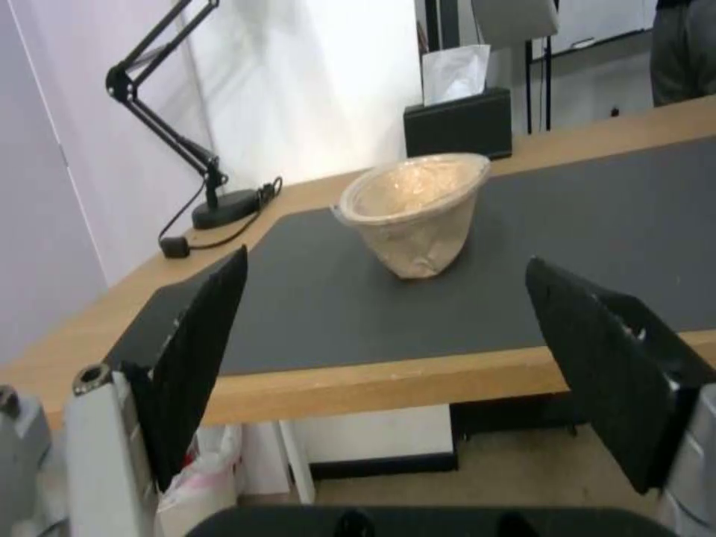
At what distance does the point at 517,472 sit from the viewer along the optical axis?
1.101 meters

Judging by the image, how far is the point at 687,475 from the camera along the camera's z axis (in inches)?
2.74

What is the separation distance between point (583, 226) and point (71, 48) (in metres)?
1.103

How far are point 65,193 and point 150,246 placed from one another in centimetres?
22.6

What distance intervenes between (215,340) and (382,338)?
0.736ft

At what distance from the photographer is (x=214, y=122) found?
0.880 m

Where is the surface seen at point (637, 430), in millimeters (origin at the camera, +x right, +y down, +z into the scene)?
(62, 26, 79)

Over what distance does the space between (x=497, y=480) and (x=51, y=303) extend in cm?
126.9

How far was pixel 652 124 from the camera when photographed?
0.639m

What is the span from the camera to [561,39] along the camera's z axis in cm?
238.4

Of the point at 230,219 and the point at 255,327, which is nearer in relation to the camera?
the point at 255,327

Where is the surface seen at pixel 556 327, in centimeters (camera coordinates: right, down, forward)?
(5.9, 1.2, 10.6)

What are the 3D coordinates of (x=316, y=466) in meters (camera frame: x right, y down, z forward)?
(-0.136, 0.489, 1.206)

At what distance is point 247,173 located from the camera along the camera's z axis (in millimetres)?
905

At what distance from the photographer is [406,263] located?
351 mm

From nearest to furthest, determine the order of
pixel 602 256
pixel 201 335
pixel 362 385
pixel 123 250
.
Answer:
pixel 201 335
pixel 362 385
pixel 602 256
pixel 123 250

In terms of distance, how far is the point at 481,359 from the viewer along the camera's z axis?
268 millimetres

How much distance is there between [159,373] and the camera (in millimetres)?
77

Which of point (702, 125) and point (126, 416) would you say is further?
point (702, 125)

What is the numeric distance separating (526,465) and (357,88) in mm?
970

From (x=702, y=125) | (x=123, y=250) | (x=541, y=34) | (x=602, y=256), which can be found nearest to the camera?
(x=602, y=256)

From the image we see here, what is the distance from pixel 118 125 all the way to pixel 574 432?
1.493 meters

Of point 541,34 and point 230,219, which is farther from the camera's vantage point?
point 541,34
